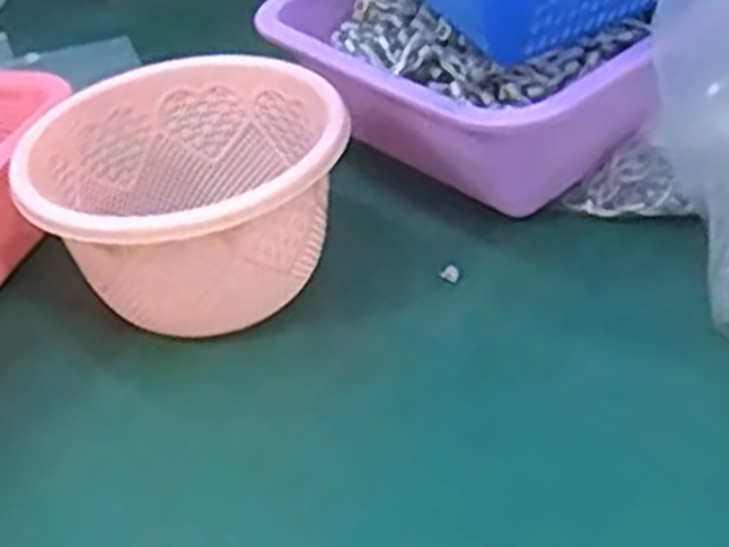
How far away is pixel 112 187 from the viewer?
0.520 meters

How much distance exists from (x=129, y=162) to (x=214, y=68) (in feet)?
0.219

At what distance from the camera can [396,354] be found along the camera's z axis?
0.456 meters

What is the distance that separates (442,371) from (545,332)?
0.169ft

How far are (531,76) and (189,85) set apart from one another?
17.8cm

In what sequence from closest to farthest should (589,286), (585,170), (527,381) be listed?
(527,381)
(589,286)
(585,170)

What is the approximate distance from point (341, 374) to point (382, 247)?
0.086 meters

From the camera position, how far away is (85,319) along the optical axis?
49.2cm

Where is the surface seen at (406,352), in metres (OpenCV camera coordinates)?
(0.019, 0.036, 0.456)

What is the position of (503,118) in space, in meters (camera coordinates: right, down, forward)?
(0.064, -0.071, 0.459)

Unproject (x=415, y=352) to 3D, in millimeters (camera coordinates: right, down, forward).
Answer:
(23, 36, 455)

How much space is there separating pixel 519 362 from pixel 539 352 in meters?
0.011

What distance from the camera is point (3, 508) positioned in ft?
1.359

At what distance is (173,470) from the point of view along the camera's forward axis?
0.417m

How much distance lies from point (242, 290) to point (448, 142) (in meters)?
0.135

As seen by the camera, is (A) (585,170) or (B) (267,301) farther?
(A) (585,170)

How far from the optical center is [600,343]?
44.2 cm

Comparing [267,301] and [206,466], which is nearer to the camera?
[206,466]

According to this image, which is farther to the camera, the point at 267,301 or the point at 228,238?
the point at 267,301

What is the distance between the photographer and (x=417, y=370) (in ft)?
1.462

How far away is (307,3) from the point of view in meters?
0.589

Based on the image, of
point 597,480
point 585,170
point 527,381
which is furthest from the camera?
point 585,170

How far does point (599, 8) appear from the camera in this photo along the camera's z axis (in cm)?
48.3
